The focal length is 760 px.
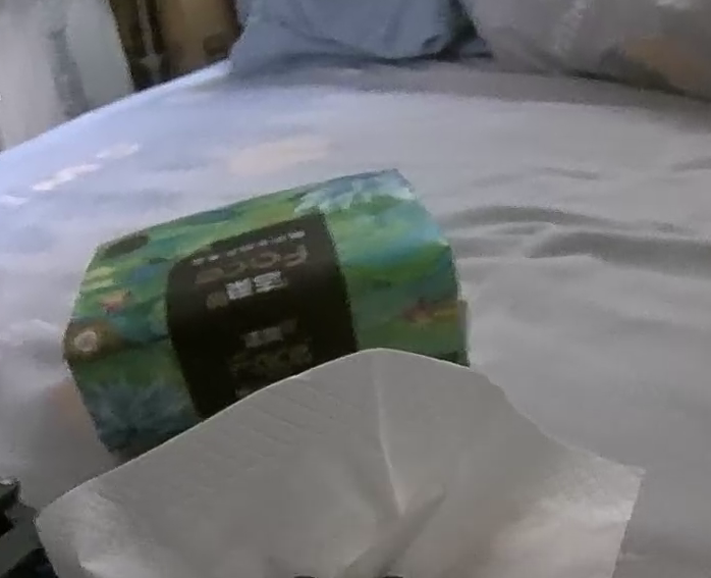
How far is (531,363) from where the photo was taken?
257mm

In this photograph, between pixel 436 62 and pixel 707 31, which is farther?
pixel 436 62

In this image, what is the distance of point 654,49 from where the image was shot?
1.735 ft

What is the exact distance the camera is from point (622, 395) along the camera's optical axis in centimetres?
23.4

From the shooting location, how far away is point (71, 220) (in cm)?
52.6

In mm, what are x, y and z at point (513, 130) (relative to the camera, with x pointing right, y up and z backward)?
(107, 111, -512)

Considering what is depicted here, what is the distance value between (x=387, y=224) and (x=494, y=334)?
5.9 centimetres

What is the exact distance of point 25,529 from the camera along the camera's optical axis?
158mm

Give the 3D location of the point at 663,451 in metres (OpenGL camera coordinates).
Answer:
(0.090, -0.045, -0.207)

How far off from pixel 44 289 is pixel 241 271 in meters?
0.212

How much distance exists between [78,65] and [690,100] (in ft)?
3.428

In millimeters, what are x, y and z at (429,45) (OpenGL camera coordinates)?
(78, 265, -796)

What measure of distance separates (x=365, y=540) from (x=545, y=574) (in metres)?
0.036

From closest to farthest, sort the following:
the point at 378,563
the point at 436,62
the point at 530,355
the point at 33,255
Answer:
the point at 378,563, the point at 530,355, the point at 33,255, the point at 436,62

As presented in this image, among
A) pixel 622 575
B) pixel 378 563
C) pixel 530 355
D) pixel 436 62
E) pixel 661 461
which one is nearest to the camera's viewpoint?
pixel 378 563

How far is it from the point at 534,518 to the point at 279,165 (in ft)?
1.401

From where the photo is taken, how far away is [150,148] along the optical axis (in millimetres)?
686

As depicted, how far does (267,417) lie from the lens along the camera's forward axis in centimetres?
14.6

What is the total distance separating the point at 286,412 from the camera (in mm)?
145

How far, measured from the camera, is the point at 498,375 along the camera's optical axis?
0.254m

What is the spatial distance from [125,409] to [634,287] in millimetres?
197

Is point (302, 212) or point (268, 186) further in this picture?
point (268, 186)

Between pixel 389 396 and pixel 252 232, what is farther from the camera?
pixel 252 232
